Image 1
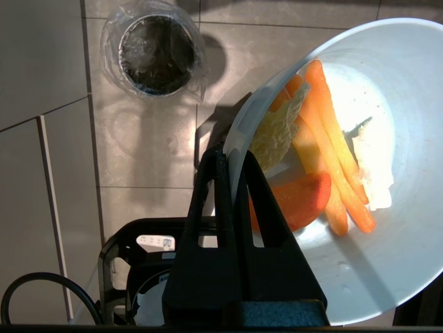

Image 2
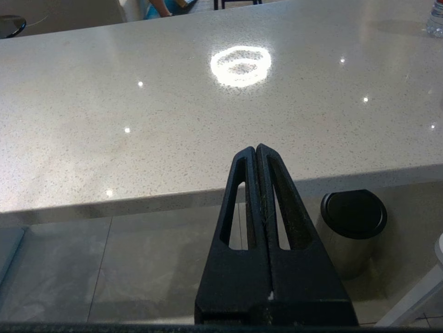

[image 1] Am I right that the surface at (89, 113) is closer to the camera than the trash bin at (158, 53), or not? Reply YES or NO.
NO
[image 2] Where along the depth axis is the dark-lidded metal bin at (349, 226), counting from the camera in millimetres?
The dark-lidded metal bin at (349, 226) sits about 888 millimeters away.
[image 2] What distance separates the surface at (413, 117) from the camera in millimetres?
That's 429 millimeters.
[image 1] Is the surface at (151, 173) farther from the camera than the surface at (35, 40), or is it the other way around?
The surface at (151, 173) sits farther back.
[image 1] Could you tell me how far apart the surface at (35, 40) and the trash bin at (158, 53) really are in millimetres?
Straight line: 287 millimeters.
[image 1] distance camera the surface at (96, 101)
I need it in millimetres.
1020 millimeters, roughly.
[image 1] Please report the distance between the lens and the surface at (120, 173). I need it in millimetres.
Roughly 1125 millimeters from the viewpoint.
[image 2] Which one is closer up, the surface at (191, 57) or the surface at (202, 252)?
Looks like the surface at (191, 57).
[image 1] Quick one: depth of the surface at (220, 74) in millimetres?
I'd say 1040 millimeters.
